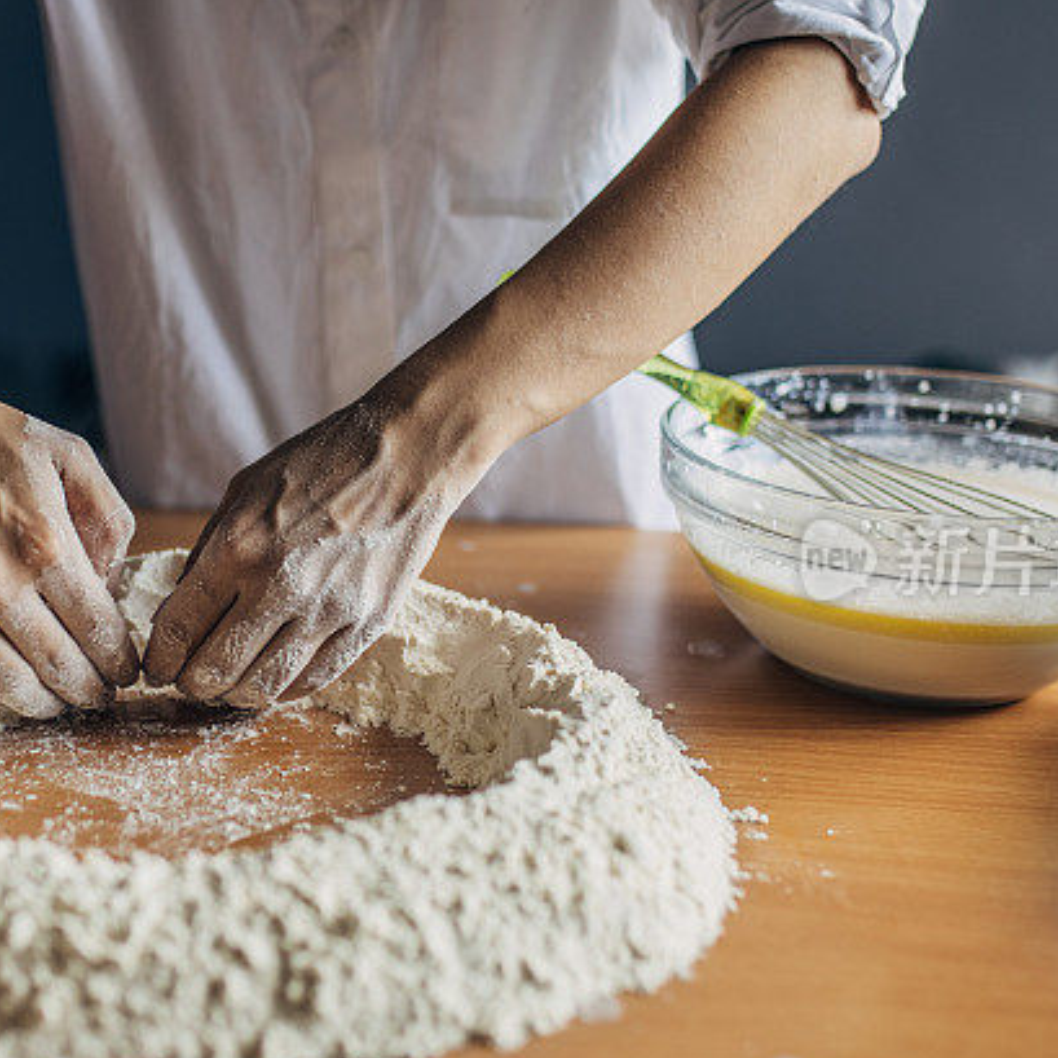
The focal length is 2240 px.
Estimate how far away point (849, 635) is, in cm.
87.5
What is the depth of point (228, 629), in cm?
83.1
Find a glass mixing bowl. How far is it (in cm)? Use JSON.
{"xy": [937, 560], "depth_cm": 85.0}
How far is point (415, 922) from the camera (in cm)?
69.0
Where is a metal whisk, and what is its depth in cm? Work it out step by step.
Position in the image: (834, 453)
Edges: (642, 371), (1051, 516)
Apparent size = sqrt((1051 - 642)^2 + (516 - 371)^2) = 434 px
Real size ≈ 18.3 cm
Distance from the camera = focal length * real size / apparent size = 2240 * 18.3 / 434 = 94.5 cm
